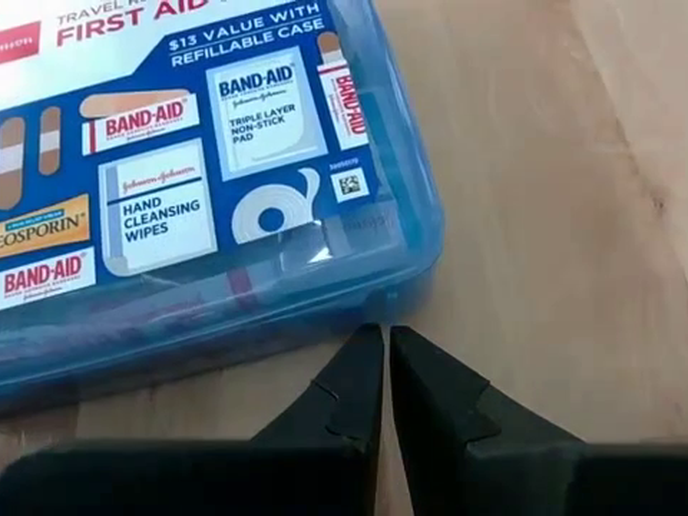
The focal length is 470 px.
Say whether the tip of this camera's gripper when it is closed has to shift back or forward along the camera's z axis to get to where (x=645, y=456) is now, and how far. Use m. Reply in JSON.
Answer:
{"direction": "back", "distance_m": 0.075}

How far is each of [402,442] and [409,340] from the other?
0.77 inches

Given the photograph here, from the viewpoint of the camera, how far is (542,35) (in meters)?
0.172

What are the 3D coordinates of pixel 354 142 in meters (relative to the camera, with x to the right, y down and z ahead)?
(0.003, -0.028, 0.114)

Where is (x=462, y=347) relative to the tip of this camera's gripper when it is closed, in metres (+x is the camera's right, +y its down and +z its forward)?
(0.023, 0.005, 0.022)

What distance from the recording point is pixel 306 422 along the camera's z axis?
60 mm

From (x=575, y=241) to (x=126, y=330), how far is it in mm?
126

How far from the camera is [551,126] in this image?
156 mm

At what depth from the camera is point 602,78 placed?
16.2 centimetres

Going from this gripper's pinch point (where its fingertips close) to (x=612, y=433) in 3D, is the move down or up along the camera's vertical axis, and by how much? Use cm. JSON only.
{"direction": "down", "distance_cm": 2.5}

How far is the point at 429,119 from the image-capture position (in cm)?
16.3

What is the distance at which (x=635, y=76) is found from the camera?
16.0 cm

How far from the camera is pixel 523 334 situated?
13.1cm

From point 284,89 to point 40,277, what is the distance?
75 millimetres

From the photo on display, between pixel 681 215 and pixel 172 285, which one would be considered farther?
pixel 681 215

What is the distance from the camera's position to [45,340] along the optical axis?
105 mm

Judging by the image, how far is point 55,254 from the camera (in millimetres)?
110

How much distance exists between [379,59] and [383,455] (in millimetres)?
106

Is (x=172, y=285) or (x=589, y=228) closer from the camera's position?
(x=172, y=285)

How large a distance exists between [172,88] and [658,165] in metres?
0.148

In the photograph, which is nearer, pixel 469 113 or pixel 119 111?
pixel 119 111

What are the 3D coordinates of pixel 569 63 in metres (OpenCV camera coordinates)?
(0.081, -0.070, 0.166)

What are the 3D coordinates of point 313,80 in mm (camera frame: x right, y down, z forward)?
(-8, -46, 121)

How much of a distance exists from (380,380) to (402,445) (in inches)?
0.86

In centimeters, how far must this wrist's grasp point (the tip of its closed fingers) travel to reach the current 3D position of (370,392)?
4.0
